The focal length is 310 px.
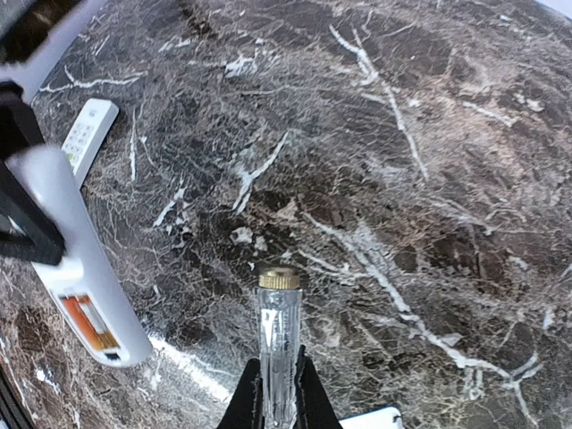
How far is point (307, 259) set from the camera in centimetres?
19.6

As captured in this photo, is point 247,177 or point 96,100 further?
point 96,100

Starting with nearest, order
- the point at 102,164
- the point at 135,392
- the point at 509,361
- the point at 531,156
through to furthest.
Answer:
1. the point at 509,361
2. the point at 531,156
3. the point at 135,392
4. the point at 102,164

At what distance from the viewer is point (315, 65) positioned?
9.29 inches

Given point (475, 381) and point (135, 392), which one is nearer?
point (475, 381)

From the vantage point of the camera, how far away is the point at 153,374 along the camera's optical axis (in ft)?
0.664

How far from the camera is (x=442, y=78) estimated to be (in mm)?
203

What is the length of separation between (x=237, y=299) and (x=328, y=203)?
89 millimetres

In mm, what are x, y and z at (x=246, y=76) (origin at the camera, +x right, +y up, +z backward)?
(-28, 123, -252)

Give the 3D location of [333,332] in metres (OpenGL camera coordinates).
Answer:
(0.035, -0.073, -0.179)

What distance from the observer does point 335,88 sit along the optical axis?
0.225 meters

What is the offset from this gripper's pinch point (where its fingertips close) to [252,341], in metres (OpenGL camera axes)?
(-0.017, -0.032, -0.097)

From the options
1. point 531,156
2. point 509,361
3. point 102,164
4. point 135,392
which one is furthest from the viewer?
point 102,164

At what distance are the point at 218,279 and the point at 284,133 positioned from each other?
0.385 feet

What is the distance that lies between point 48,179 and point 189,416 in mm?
186

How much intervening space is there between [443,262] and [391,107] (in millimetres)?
117

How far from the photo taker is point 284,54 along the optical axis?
248 mm

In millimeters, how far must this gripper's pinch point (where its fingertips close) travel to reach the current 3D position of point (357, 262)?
108

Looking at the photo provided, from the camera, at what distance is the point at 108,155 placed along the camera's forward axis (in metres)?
0.276

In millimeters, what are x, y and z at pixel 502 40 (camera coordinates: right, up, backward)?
(206, 160, -196)

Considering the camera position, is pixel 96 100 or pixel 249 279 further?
pixel 96 100

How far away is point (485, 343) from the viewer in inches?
5.91

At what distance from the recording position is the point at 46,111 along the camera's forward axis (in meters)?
0.352

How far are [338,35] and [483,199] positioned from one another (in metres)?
0.185

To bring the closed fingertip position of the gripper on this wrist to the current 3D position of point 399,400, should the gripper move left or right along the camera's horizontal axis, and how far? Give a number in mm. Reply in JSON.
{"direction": "right", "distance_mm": 76}

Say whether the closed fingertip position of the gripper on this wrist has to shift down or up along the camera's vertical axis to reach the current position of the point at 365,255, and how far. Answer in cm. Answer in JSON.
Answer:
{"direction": "up", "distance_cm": 2.7}

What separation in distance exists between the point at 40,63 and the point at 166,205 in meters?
0.461
